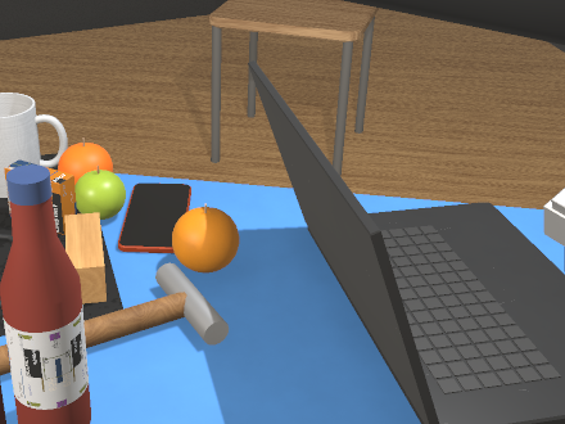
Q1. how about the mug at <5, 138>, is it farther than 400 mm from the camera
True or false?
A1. true

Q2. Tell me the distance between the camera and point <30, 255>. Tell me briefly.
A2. 560 mm.

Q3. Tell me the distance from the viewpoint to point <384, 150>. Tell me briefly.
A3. Approximately 2578 mm.

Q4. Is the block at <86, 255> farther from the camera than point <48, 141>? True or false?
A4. false

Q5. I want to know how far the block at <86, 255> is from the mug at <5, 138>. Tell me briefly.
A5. 236 mm or so.

